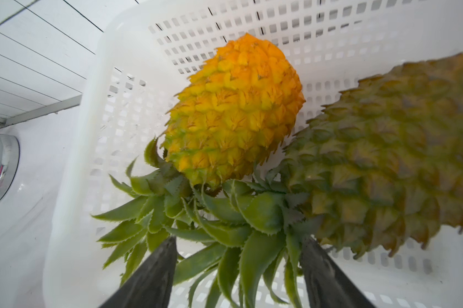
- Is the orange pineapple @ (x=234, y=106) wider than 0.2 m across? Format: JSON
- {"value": false}
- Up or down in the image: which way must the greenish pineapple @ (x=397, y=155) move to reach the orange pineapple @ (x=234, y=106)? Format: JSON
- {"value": "up"}
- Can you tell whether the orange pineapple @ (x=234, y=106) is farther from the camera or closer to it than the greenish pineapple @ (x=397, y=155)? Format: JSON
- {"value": "farther"}
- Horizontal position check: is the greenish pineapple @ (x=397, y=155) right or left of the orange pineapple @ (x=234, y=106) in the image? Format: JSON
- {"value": "right"}
